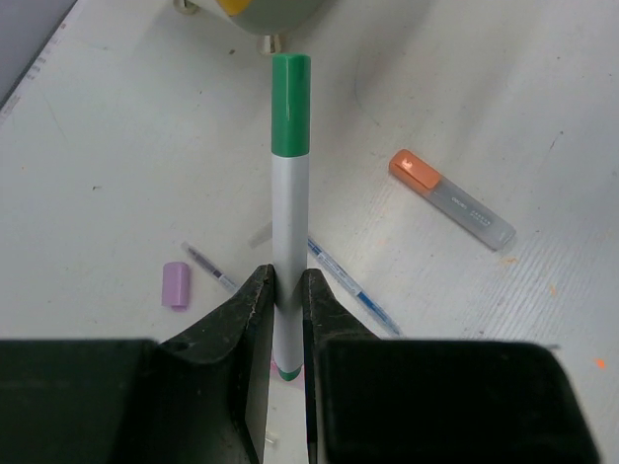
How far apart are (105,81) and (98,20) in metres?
0.091

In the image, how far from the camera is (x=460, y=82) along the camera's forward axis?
0.360 meters

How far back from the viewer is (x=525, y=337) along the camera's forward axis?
303mm

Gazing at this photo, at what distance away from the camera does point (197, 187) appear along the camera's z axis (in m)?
0.387

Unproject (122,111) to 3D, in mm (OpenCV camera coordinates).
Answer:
(-208, -135, 427)

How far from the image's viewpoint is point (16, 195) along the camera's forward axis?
0.429m

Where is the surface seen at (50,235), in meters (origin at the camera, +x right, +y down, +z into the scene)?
(-0.277, 0.004, 0.408)

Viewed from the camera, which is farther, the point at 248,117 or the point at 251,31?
the point at 248,117

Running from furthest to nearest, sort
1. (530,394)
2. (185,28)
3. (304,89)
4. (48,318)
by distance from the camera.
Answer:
(185,28) → (48,318) → (304,89) → (530,394)

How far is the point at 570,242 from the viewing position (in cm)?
31.2

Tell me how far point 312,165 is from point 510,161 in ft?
0.573

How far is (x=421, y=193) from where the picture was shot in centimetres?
33.8

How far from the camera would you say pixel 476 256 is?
32.3 centimetres

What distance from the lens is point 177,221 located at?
0.383m

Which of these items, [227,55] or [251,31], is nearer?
[251,31]

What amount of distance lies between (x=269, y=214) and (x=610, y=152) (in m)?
0.296

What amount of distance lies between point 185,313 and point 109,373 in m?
0.348

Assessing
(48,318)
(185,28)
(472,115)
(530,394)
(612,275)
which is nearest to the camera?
(530,394)

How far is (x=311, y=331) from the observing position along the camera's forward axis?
8.7 centimetres

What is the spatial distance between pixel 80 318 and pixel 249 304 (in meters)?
0.354

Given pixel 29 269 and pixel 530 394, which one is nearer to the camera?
pixel 530 394

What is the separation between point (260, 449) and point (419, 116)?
12.92 inches

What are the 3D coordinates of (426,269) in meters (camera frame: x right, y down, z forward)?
(0.099, 0.031, 0.328)
